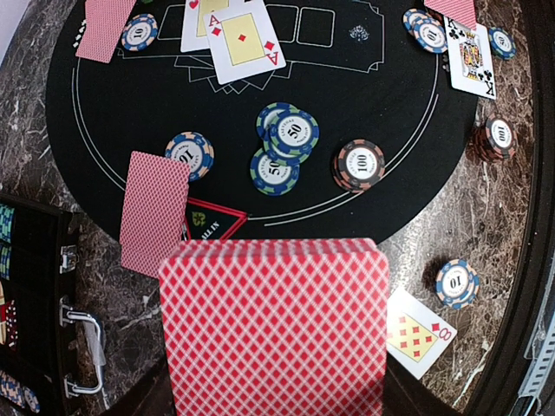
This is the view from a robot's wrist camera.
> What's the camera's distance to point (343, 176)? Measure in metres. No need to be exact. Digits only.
0.23
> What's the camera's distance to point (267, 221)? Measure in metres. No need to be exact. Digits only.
0.24
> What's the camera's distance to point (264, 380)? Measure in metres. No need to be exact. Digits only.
0.07
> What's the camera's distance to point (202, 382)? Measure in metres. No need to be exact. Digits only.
0.07
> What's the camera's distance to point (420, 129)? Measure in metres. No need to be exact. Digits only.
0.24
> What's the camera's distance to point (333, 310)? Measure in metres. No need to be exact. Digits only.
0.07
